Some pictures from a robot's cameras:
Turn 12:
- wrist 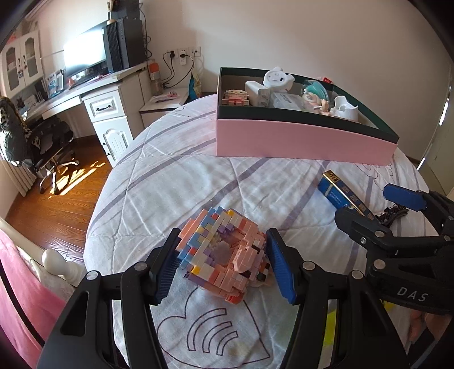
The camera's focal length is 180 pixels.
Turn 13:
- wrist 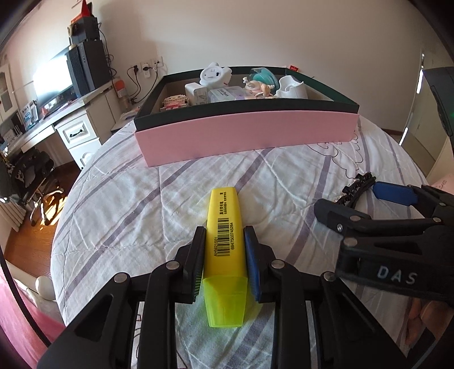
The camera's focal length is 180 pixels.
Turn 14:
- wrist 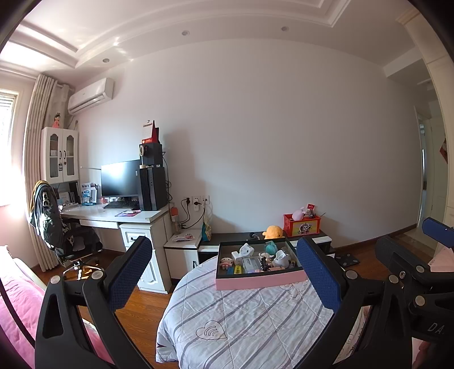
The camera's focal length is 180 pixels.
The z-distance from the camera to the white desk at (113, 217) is forty-nine inches.
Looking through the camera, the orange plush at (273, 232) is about fifty-five inches away.
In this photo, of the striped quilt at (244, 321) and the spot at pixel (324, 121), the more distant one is the spot at pixel (324, 121).
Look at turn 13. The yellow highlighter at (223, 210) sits five inches from the camera.
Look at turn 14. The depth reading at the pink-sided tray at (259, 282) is eighteen inches.
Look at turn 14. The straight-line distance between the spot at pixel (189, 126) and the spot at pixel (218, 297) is sixty-one inches.
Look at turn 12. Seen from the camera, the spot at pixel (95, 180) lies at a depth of forty-five inches.
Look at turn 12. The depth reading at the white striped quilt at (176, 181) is six inches.
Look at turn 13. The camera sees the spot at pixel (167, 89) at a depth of twelve inches.
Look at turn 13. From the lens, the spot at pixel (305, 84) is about eleven inches away.
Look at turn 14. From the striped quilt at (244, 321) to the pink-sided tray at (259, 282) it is six inches.
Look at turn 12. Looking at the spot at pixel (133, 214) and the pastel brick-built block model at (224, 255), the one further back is the spot at pixel (133, 214).
